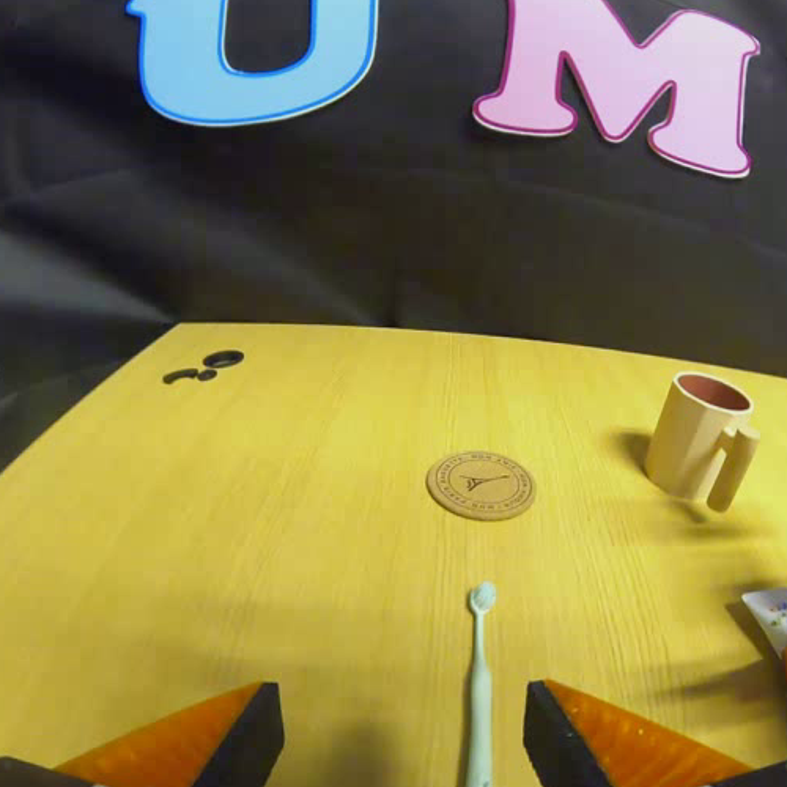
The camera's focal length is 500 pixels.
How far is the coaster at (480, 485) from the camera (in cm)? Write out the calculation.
Real size ≈ 8.9 cm
Edge pixels: (427, 486), (534, 486)
Size in pixels = 534 - 427 = 107 px
Depth = focal length * real size / size in pixels = 500 * 8.9 / 107 = 41.6 cm
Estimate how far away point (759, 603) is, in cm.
27.3
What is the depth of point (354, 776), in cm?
20.3
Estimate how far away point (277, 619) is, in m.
0.285
